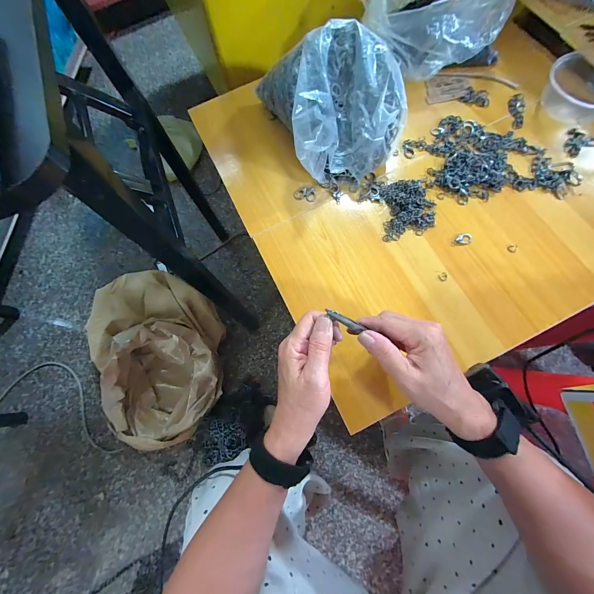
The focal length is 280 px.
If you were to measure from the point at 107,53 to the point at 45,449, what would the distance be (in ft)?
3.33

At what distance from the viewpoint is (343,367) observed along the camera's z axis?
1.130 ft

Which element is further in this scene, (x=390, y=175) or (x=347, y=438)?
(x=347, y=438)

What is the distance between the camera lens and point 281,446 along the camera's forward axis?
0.835 feet

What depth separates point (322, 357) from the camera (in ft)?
0.84

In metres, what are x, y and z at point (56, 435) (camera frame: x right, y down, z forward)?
(-0.716, 0.413, 0.828)

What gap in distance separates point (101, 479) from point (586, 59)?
4.518ft

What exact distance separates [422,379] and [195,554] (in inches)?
10.65

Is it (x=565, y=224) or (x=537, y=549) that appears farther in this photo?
(x=565, y=224)

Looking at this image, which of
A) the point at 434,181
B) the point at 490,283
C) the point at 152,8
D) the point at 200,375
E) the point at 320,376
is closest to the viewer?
the point at 320,376

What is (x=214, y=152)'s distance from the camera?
0.47m

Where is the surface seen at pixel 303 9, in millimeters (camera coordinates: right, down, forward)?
(13, -548, 529)

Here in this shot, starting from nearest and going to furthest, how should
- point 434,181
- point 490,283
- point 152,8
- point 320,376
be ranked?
point 320,376 < point 490,283 < point 434,181 < point 152,8

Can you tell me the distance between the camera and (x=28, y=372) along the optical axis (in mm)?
885

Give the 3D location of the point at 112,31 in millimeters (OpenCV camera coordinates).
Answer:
(-849, -1227, 1281)

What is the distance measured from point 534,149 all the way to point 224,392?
843 mm

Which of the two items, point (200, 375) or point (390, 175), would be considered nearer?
point (390, 175)

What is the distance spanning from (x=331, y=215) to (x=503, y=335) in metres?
0.28

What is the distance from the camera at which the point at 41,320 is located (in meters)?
0.94

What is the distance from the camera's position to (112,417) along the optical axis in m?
0.76

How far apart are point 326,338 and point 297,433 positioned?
0.09 m

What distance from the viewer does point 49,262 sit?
3.256 feet

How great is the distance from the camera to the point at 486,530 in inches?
12.72
